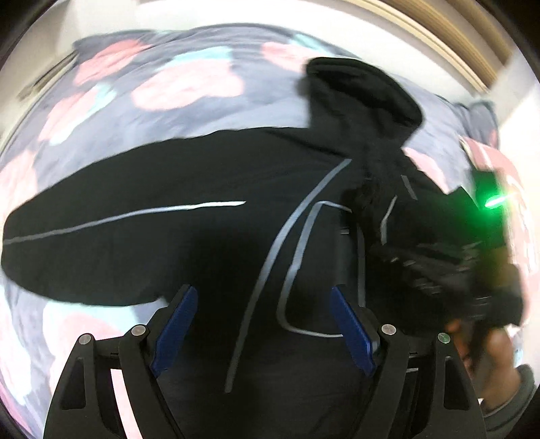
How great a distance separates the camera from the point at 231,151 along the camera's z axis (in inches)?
10.33

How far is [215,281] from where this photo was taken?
203 millimetres

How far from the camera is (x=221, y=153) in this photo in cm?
25.9

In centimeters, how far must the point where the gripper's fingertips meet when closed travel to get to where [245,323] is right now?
8.9

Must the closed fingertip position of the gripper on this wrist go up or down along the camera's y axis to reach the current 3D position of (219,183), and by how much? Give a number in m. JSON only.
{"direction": "up", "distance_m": 0.092}

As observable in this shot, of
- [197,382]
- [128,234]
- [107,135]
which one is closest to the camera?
[197,382]

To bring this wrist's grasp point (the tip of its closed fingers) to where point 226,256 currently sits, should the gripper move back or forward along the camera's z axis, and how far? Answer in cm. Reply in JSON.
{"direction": "forward", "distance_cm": 8.4}

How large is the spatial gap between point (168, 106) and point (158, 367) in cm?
38.8

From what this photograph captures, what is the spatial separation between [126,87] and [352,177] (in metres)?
0.516

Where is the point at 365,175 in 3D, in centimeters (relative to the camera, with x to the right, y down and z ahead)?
(15.6, -8.6, 29.4)

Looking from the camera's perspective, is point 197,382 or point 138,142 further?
point 138,142

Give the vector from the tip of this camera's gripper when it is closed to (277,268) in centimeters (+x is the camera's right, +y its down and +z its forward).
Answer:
(1.2, 0.6, 9.2)

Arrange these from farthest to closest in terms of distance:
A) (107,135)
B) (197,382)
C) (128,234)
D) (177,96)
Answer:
1. (177,96)
2. (107,135)
3. (128,234)
4. (197,382)

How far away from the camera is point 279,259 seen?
0.227 meters

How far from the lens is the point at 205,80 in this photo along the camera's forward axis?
33.3cm

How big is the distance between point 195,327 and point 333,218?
0.207m

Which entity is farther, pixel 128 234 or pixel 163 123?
pixel 163 123

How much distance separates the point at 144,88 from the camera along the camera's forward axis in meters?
0.312

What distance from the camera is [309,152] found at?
288mm

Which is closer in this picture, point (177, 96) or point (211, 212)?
point (211, 212)

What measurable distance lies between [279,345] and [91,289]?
0.741 ft

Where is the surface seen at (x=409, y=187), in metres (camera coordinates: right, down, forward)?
(0.250, -0.074, 0.297)

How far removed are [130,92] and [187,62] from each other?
15.7cm

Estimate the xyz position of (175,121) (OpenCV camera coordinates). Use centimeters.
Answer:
(-14.9, -17.8, 28.6)

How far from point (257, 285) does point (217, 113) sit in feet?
0.918

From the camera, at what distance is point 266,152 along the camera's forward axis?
273 mm

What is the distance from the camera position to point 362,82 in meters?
0.319
